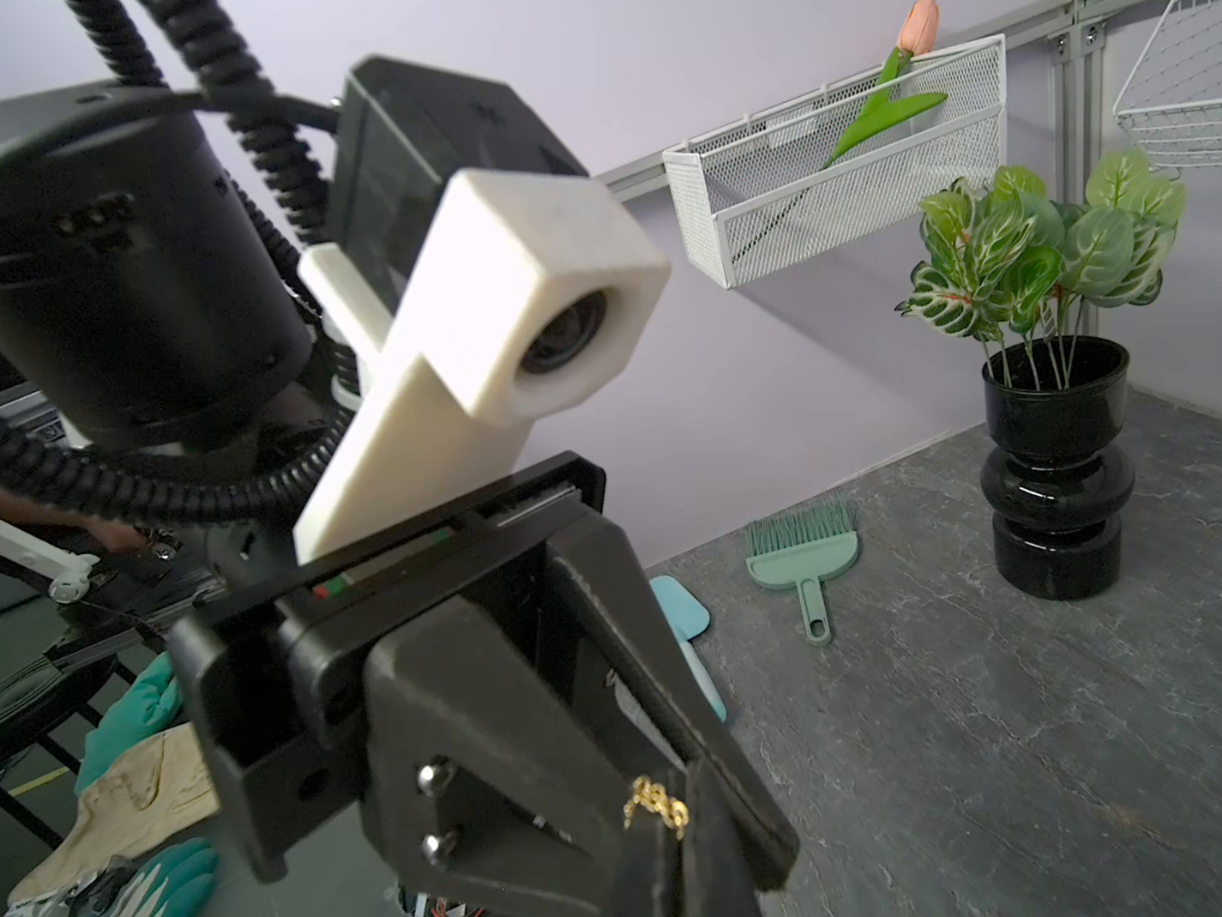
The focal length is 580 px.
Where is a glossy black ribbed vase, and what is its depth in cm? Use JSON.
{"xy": [1059, 477], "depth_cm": 42.9}
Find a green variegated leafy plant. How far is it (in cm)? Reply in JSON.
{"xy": [1025, 255], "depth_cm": 37.4}
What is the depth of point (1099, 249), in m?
0.40
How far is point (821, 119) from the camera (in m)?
0.56
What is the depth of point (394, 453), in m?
0.11
